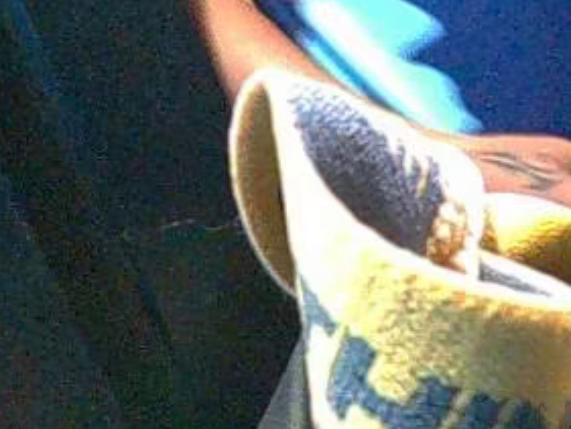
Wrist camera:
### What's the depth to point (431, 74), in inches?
18.1 inches

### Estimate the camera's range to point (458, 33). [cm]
45.2 centimeters

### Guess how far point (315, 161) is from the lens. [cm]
6.3 centimeters

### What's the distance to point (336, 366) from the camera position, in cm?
5.9 centimeters

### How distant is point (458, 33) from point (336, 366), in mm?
419 millimeters

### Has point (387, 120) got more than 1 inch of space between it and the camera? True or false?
true

